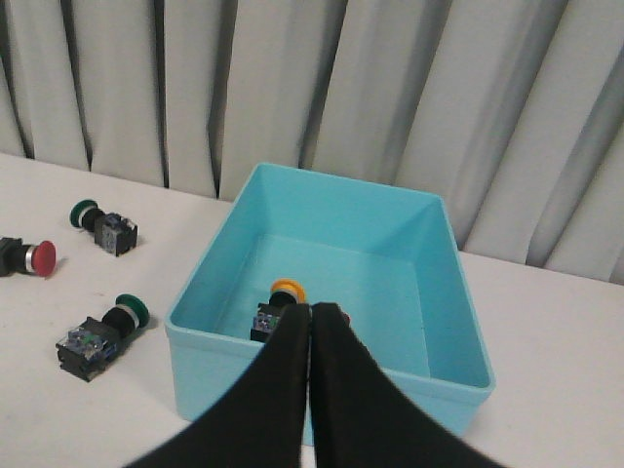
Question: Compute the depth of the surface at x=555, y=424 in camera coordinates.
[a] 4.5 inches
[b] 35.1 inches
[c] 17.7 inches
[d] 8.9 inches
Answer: [c] 17.7 inches

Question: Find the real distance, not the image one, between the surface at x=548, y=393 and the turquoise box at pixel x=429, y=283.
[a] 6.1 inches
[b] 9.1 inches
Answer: [a] 6.1 inches

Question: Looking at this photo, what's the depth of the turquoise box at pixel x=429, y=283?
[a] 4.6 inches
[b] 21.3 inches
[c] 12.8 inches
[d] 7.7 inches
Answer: [b] 21.3 inches

